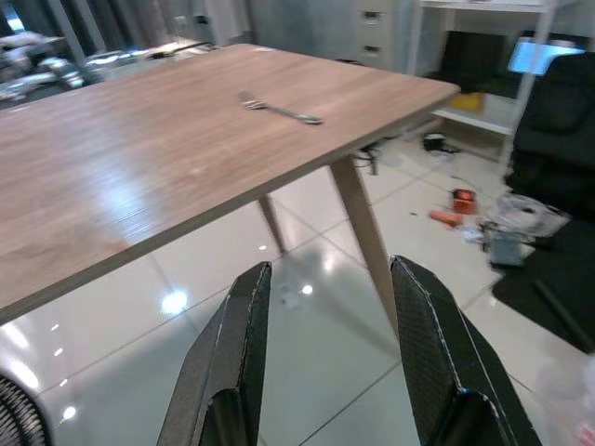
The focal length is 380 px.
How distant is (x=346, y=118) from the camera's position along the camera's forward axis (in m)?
0.468

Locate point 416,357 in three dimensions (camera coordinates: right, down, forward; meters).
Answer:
(0.026, 0.031, 0.085)

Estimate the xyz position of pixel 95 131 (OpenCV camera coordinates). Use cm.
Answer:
(-30.9, -13.5, 56.4)

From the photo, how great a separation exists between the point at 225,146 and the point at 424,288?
396mm

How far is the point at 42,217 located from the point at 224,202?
0.190 m

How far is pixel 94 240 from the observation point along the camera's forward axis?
332 mm

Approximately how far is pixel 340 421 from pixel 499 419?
896mm

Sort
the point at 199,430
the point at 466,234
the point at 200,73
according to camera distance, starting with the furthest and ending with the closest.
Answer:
the point at 466,234 → the point at 200,73 → the point at 199,430

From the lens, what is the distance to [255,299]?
8.7cm

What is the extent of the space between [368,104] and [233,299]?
0.455 meters

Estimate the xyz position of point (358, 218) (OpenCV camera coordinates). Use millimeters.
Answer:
(98, -4, 646)

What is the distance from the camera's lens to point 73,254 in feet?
1.049

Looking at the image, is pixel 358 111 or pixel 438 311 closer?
pixel 438 311

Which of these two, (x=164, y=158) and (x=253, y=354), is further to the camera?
(x=164, y=158)

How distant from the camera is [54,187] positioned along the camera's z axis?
430 mm

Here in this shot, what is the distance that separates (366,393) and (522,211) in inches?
34.57

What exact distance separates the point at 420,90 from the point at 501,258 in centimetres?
83.2

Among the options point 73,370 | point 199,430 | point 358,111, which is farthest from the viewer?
point 73,370

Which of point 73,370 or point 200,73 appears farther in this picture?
point 73,370

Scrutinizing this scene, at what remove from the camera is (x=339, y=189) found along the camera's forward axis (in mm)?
618

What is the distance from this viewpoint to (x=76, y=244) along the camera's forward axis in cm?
32.9

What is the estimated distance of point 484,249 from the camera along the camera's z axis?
4.019 feet

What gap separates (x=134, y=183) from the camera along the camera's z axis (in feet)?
1.344
